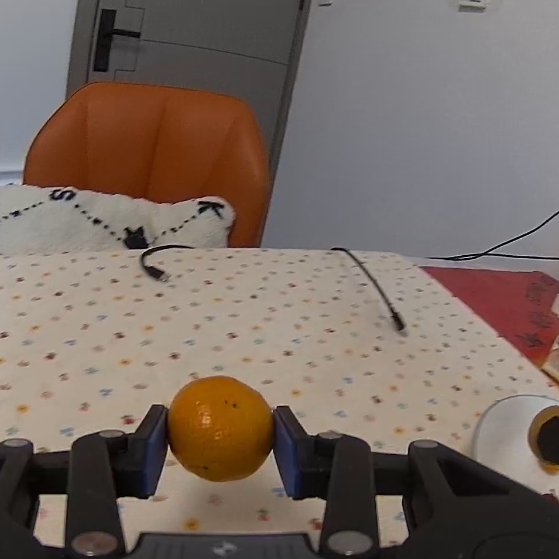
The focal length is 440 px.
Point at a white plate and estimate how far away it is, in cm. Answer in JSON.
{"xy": [502, 448], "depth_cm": 23.7}
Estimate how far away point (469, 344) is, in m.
0.40
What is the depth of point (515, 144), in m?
0.78
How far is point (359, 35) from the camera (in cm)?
120.1
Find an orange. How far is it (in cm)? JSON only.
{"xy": [219, 422], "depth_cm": 13.1}
